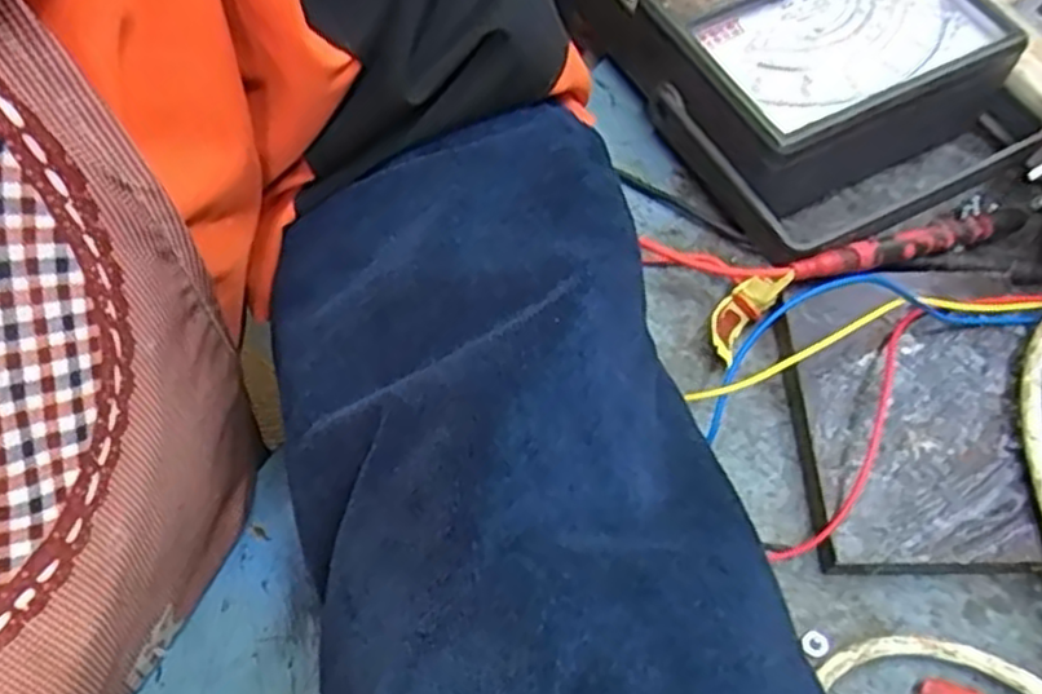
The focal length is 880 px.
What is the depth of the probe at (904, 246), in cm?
31.0
